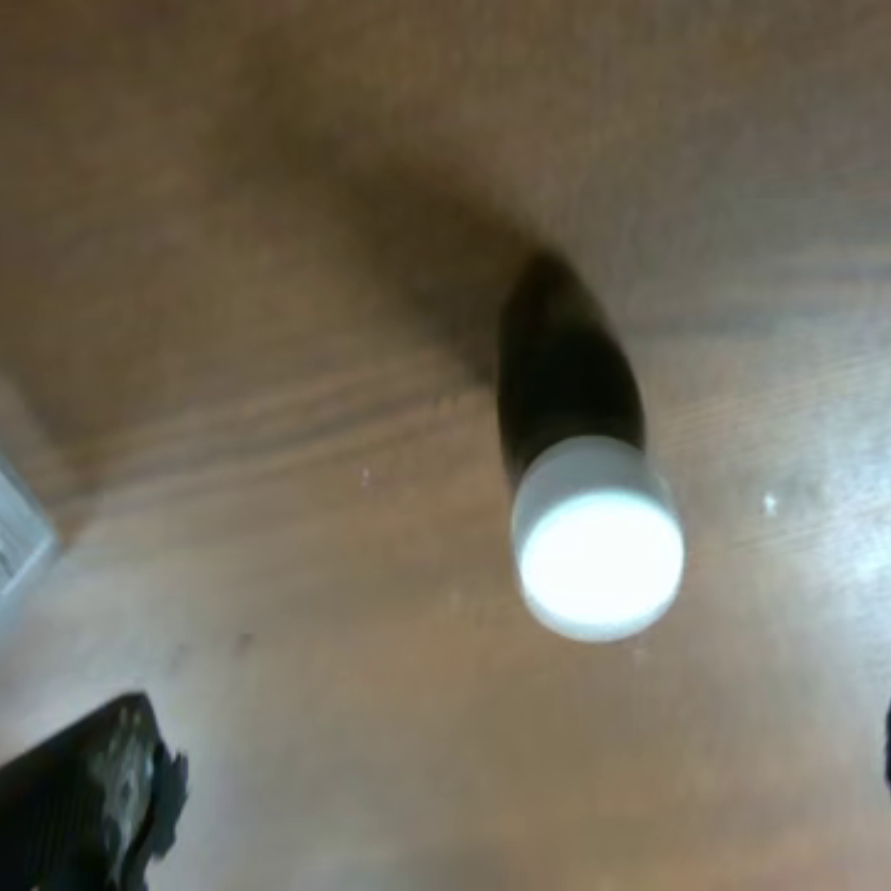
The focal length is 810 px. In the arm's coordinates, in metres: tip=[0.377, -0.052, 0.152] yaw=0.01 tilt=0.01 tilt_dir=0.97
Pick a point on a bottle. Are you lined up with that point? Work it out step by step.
Bottle: at (595, 528)
Going straight down, the gripper lands at: (491, 345)
Offset right in the image ≈ 0.017 m
Offset up in the image ≈ 0.003 m
Image right, in the arm's axes = (cos(yaw), sin(yaw)) = (cos(0.01), sin(0.01)) = (1.000, 0.010)
Image up, in the arm's axes = (-sin(yaw), cos(yaw)) = (-0.010, 1.000)
Move = offset right × image right + offset up × image up = 0.017 × (1.000, 0.010) + 0.003 × (-0.010, 1.000) = (0.017, 0.003) m
New position = tip + move = (0.377, -0.052) + (0.017, 0.003) = (0.394, -0.049) m
Distance to move = √(0.017² + 0.003²) = 0.017 m
Lined up (within 0.02 m)? 0.017 < 0.02, so yes
